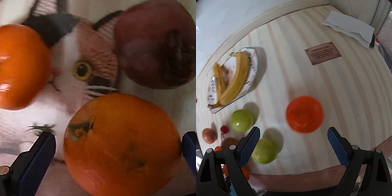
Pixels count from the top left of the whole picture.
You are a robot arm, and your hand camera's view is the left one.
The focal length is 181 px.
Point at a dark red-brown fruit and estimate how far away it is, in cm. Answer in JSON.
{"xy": [159, 43], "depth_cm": 9.7}
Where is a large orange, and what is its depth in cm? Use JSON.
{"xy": [121, 147], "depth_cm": 8.9}
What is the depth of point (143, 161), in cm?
9.0
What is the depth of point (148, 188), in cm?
9.4
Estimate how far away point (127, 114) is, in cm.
9.9
